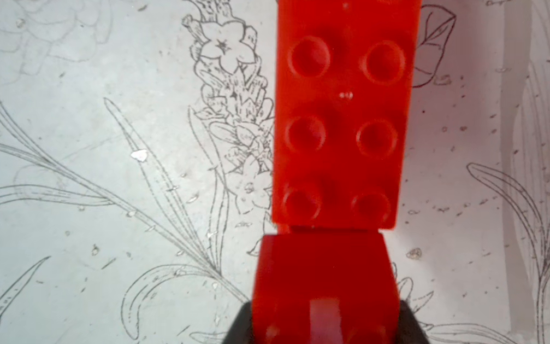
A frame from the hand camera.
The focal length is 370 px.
Compared with the spot at pixel 283,251, the spot at pixel 503,136 is farther from the lens by 45 mm.
From the camera's viewpoint, the closer of the spot at pixel 240,16 and the spot at pixel 361,73 is the spot at pixel 361,73.
How much farther the spot at pixel 230,54 is than the spot at pixel 288,250 from the camera: 47 mm.
The spot at pixel 354,36 is at a depth of 74 mm.
The real-world distance between the spot at pixel 288,250 and the spot at pixel 361,73 is approximately 43 mm.
